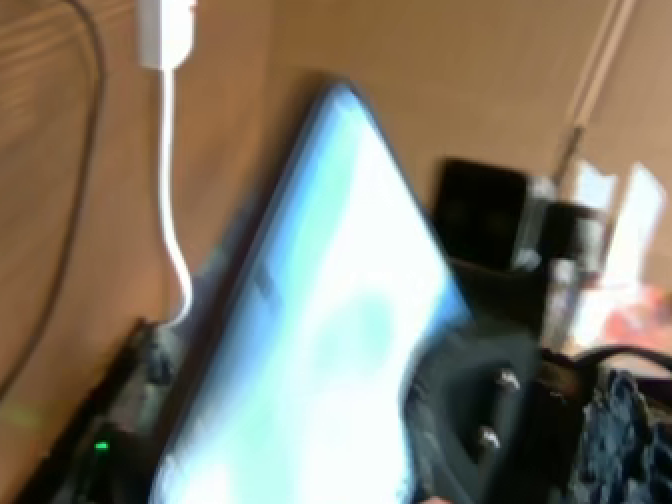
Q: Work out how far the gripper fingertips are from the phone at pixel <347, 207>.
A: approx. 39 mm
